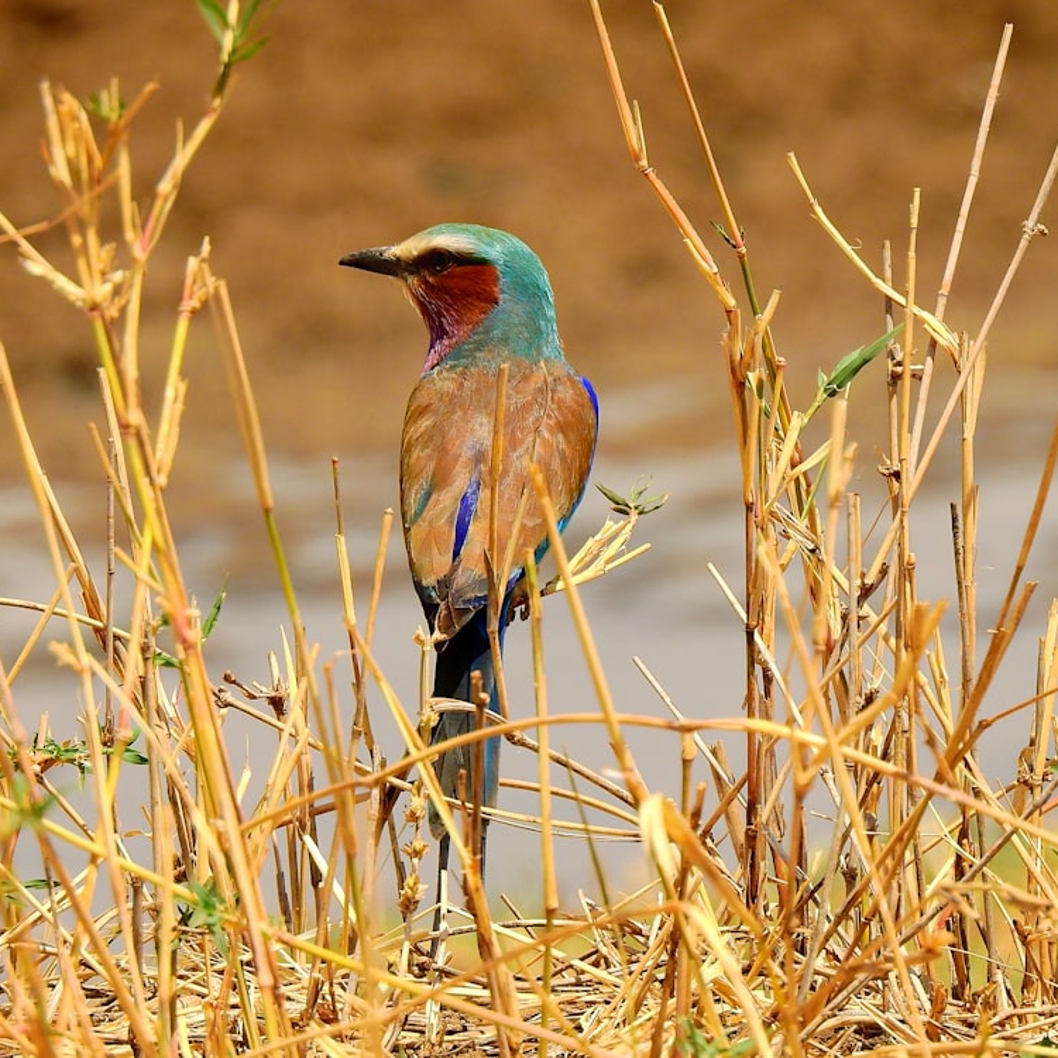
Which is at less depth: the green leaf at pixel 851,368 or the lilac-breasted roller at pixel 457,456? The green leaf is nearer the lens.
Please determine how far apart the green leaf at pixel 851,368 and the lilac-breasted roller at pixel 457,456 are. The distance is about 285mm.
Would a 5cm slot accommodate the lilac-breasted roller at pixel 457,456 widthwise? no
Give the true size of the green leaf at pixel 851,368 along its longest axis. That's around 53mm.
